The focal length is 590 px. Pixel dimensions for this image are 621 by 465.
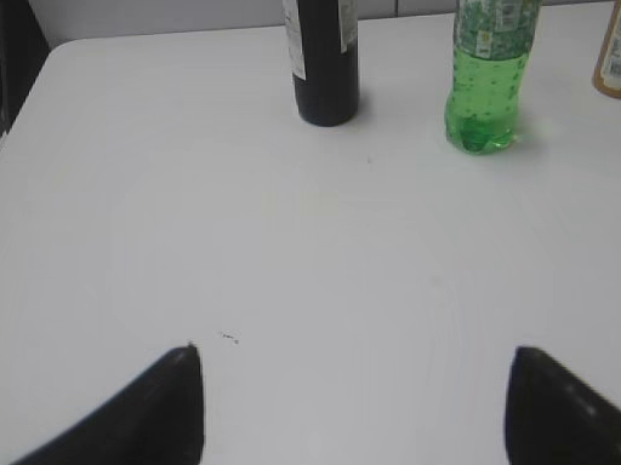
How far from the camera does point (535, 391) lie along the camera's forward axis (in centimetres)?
10.2

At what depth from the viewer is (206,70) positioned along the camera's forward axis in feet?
1.940

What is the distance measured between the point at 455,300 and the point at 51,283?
0.271 meters

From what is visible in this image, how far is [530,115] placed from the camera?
51.4cm

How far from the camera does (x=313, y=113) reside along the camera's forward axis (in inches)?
20.29

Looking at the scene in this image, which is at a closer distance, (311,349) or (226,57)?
(311,349)

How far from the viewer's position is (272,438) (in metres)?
0.329

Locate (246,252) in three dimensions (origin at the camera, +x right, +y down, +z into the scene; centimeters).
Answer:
(-4.5, 1.4, 42.4)

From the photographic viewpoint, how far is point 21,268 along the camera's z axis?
1.398 ft

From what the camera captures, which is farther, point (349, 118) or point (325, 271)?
point (349, 118)

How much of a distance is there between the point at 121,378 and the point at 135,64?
357 mm

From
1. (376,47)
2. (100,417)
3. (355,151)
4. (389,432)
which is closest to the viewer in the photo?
(100,417)

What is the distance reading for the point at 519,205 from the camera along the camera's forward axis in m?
0.439

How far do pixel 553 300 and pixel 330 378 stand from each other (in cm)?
15.3

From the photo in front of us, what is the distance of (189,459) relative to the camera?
112 mm

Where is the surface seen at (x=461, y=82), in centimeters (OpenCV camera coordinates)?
(11.5, -11.4, 44.9)

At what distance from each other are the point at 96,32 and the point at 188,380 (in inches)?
24.86

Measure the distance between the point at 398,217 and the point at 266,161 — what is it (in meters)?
0.124

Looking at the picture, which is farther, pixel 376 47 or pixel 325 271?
pixel 376 47

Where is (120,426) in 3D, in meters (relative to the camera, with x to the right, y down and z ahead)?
(-0.027, 0.028, 0.088)

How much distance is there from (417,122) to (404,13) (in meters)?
0.195

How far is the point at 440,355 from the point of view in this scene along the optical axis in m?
0.356

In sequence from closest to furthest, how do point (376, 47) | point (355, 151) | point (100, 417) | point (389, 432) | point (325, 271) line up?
point (100, 417)
point (389, 432)
point (325, 271)
point (355, 151)
point (376, 47)
